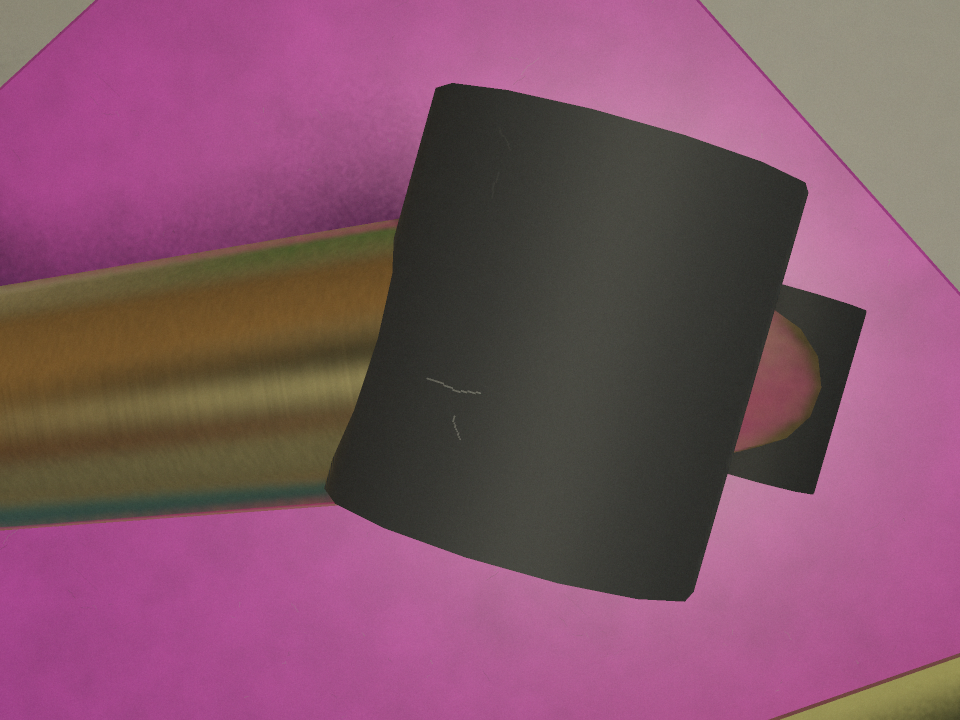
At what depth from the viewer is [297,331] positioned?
0.367 meters

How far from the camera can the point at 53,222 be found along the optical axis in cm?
99.9

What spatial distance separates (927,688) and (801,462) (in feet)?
0.901

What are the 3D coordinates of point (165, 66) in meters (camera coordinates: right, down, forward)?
(-0.181, -0.169, 0.995)

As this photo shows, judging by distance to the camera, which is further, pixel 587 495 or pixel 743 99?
pixel 743 99

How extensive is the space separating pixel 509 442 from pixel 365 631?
69.4cm

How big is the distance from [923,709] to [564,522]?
28.55 inches

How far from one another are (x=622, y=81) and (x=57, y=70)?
325mm

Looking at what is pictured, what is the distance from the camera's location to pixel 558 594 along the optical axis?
3.289ft

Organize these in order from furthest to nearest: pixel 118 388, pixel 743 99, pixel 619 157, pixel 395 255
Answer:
pixel 743 99 → pixel 118 388 → pixel 395 255 → pixel 619 157

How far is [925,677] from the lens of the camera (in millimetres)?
993

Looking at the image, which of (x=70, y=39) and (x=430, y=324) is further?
(x=70, y=39)

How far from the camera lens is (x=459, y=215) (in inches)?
13.36

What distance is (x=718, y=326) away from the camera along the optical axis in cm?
33.8

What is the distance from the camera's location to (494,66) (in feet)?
3.253

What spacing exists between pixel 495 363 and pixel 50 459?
0.130m

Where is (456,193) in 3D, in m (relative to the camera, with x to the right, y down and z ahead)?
(-0.005, -0.033, 0.341)

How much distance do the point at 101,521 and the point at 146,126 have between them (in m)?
0.599

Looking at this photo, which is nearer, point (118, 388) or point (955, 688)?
point (118, 388)

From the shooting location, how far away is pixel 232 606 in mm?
1006

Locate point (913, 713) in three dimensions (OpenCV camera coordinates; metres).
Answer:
(0.249, 0.203, 0.994)

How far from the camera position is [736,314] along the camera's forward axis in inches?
13.46

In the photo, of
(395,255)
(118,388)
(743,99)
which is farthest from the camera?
(743,99)
